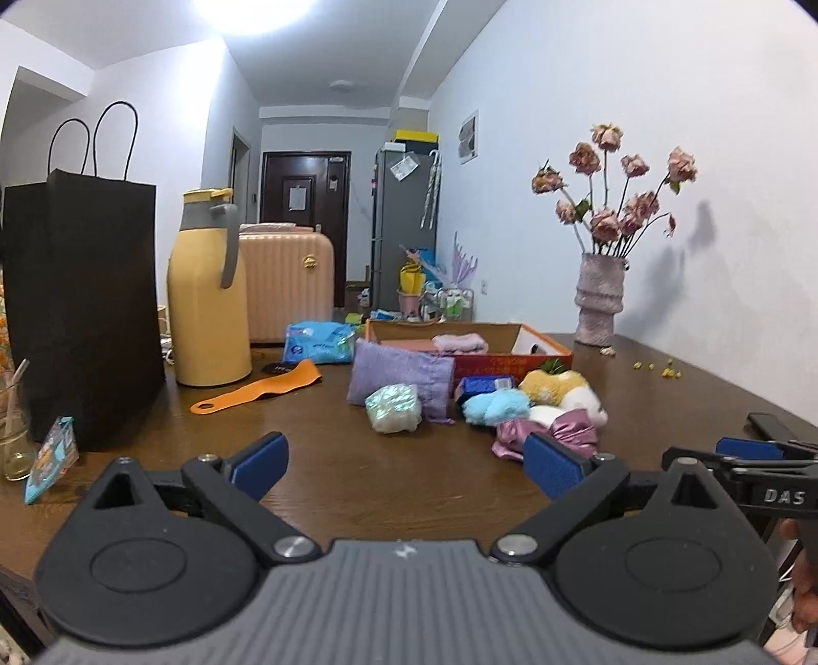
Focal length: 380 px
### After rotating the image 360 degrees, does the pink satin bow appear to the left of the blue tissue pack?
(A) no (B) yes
A

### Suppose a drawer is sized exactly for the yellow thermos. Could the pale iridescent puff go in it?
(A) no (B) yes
B

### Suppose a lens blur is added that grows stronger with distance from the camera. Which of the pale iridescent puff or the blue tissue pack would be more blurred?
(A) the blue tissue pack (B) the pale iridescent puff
A

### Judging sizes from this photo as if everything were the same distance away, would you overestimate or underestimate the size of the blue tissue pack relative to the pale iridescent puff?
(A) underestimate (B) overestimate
A

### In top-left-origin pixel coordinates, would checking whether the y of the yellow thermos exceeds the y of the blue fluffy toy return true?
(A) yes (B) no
B

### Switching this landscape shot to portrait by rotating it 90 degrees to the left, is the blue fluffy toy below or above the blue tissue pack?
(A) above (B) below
A

